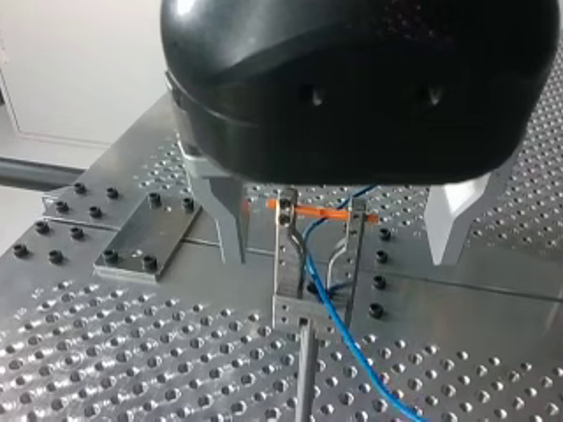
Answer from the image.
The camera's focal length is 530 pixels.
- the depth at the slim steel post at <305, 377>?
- 0.243 meters.
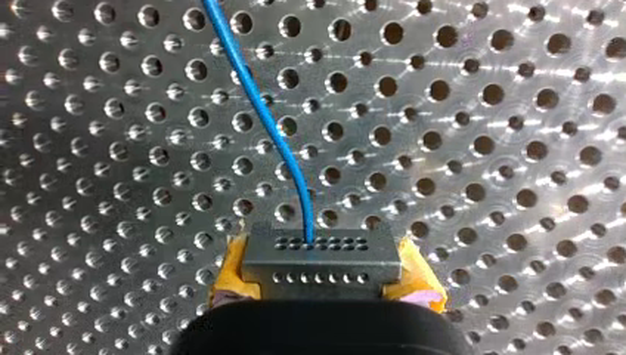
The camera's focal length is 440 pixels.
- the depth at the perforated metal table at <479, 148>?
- 0.181 meters.
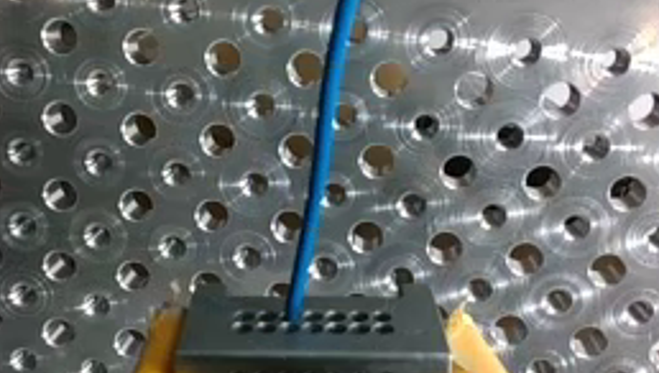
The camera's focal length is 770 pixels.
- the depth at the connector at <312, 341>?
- 0.114 meters.
